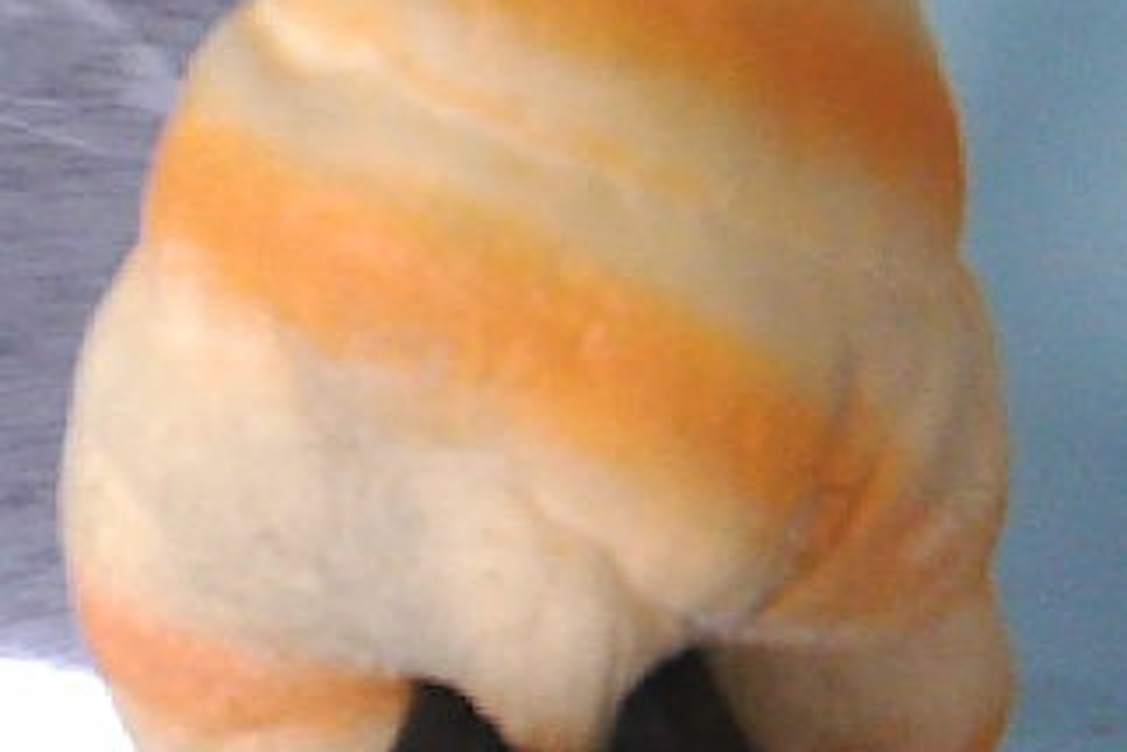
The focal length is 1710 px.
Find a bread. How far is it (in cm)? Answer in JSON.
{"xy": [540, 344], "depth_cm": 11.4}
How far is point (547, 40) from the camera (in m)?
0.12
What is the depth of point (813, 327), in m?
0.12
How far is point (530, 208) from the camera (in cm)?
11.7
